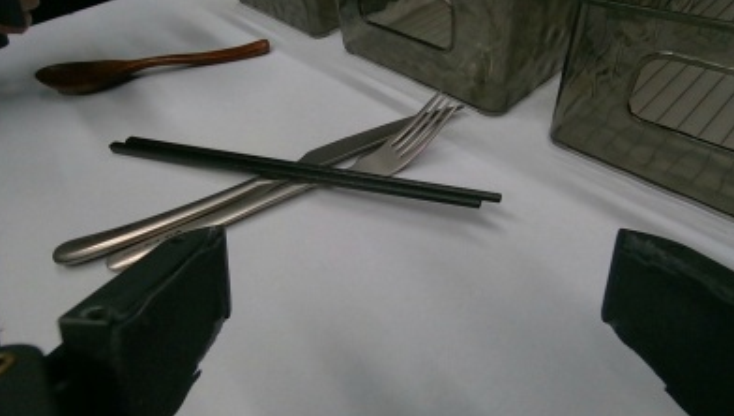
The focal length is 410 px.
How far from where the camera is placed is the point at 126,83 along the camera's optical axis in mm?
337

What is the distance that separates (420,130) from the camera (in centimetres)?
23.2

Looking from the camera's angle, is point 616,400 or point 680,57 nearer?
point 616,400

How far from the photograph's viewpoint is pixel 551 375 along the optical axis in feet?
0.459

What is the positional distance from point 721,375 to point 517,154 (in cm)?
16.4

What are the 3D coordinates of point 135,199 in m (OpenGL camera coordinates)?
(-0.134, 0.005, -0.237)

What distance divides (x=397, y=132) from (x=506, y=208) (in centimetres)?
8.0

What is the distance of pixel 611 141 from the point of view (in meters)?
0.194

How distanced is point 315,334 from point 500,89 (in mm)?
165

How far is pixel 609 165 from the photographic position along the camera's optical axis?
19.9 centimetres

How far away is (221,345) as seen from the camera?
6.66 inches

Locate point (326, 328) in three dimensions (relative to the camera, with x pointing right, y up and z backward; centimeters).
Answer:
(-1.6, -4.9, -16.7)

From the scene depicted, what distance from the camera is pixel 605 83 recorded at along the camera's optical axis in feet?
0.594

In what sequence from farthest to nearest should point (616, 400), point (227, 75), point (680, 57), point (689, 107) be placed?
point (227, 75), point (689, 107), point (680, 57), point (616, 400)

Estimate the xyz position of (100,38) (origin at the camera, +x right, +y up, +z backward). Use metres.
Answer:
(-0.265, 0.169, -0.407)

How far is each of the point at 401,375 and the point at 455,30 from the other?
0.178 metres

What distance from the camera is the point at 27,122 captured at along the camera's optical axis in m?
0.315

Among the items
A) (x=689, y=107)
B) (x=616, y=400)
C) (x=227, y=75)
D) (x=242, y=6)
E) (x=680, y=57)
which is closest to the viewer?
(x=616, y=400)

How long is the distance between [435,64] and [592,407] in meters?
0.197

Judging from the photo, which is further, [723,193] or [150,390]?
[723,193]

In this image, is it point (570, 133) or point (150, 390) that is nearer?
point (150, 390)

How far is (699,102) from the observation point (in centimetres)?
20.7

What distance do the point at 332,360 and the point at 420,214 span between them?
79 mm
